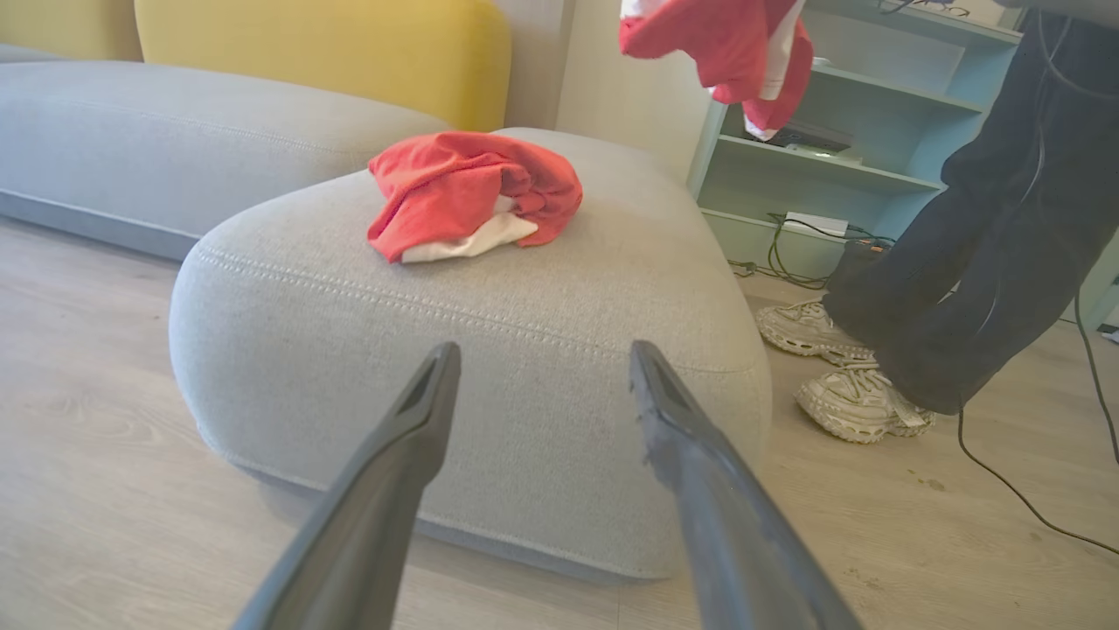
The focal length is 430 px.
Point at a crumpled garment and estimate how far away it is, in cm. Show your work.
Location: (462, 188)
Edge pixels: (387, 201), (577, 178)
Span in the image = sqrt((577 - 387)^2 + (201 - 178)^2) = 191 px
Physical span ≈ 17.2 cm
Depth = focal length * physical span / span in the image = 430 * 17.2 / 191 = 38.7 cm
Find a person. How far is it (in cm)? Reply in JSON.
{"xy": [961, 262], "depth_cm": 74.4}
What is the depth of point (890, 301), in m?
0.844
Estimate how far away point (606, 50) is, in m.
1.614
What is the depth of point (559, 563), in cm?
42.7
